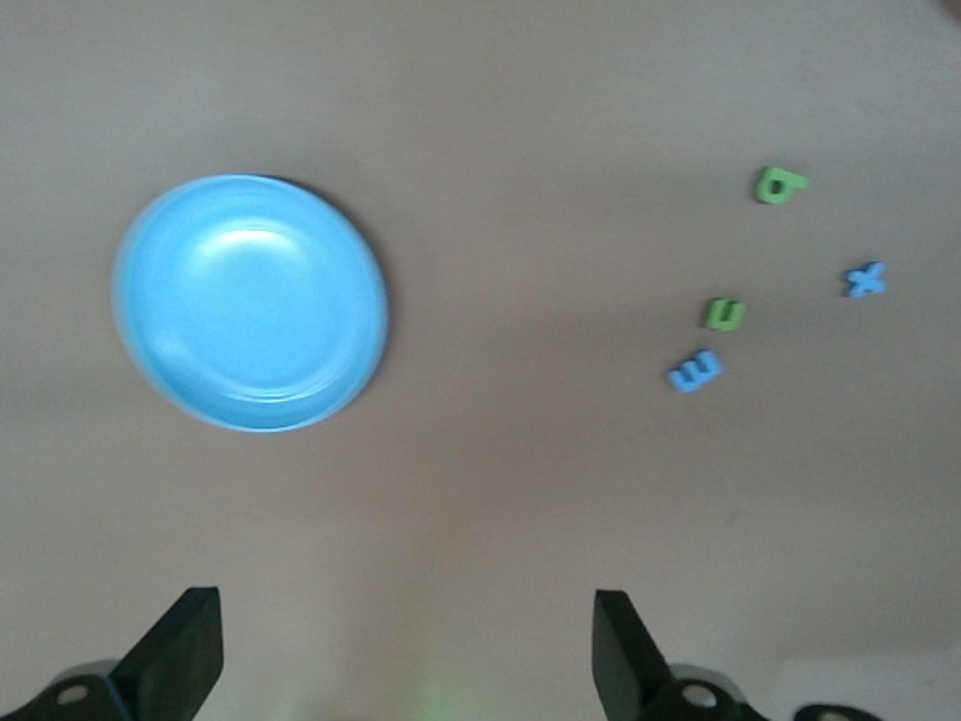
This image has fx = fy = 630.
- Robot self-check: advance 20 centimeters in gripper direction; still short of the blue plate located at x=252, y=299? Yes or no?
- yes
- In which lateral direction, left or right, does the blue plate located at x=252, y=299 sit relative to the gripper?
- left
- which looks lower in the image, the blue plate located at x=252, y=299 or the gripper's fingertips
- the gripper's fingertips
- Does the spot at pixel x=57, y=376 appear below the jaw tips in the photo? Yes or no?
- no
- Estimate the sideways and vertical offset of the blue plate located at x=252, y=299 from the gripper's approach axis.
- 14.3 centimeters to the left / 10.2 centimeters up
